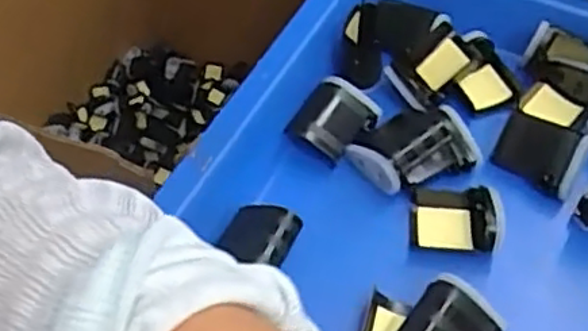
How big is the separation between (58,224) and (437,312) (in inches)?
6.10

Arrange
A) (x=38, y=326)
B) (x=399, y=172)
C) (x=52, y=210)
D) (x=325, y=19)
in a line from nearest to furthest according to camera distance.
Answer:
1. (x=38, y=326)
2. (x=52, y=210)
3. (x=399, y=172)
4. (x=325, y=19)

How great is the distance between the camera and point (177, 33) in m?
1.244

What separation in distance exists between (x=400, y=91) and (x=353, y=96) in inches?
1.16

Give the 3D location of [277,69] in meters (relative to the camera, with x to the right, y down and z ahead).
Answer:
(-0.008, -0.047, 0.380)

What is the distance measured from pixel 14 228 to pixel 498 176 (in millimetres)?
227

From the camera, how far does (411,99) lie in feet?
1.332

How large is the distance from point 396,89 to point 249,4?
0.775 metres

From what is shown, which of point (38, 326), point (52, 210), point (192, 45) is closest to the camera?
point (38, 326)

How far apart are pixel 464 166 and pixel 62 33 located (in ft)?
3.283

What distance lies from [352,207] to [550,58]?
0.464 feet

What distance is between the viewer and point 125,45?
4.172 feet

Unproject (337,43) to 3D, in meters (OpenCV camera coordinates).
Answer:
(0.023, -0.065, 0.411)

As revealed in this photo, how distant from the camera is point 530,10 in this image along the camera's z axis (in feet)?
1.371

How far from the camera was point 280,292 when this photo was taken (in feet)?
0.830

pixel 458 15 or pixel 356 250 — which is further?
pixel 458 15

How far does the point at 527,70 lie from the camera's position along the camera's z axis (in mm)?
422

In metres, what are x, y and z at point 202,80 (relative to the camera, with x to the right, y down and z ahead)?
(-0.148, -0.138, 1.261)

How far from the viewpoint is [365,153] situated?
37.7 centimetres

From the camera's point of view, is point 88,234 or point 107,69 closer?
point 88,234

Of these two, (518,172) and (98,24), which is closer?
(518,172)

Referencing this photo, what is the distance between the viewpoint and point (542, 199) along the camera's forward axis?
1.230 feet

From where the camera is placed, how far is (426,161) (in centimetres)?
37.6
